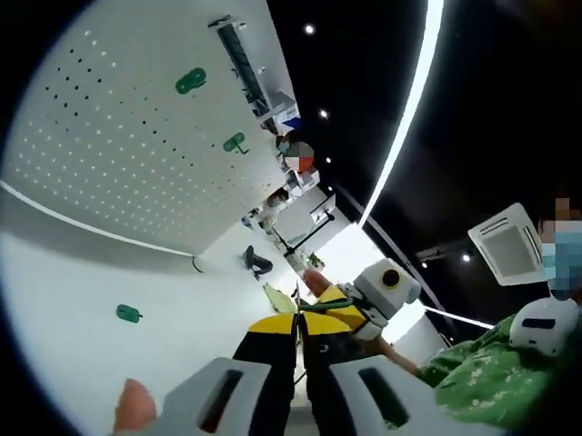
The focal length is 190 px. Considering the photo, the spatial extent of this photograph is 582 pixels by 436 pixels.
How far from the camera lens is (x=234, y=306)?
0.54 m

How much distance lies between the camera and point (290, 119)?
2838 mm

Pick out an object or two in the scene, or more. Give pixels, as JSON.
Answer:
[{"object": "white table", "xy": [82, 363]}, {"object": "white pegboard", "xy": [119, 153]}]

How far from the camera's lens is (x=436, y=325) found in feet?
13.50

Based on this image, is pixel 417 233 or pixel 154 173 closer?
pixel 154 173

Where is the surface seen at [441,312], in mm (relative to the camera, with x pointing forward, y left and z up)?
(3813, -4101, -2522)

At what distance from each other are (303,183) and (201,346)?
4919 millimetres

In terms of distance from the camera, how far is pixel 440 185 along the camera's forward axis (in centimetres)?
223.6

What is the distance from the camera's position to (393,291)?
0.21 metres

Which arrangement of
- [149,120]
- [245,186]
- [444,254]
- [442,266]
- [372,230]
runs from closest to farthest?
1. [149,120]
2. [245,186]
3. [444,254]
4. [442,266]
5. [372,230]

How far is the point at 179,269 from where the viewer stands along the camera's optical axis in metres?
0.43

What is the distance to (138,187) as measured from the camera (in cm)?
24.4

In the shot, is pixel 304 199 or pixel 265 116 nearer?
pixel 265 116

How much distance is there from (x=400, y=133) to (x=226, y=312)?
7.125ft

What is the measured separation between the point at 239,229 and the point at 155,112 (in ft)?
3.67

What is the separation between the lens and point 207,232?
0.49 m

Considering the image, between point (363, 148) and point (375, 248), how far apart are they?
342.0 cm

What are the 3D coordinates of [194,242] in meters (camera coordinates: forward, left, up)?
(0.483, 0.285, -0.057)
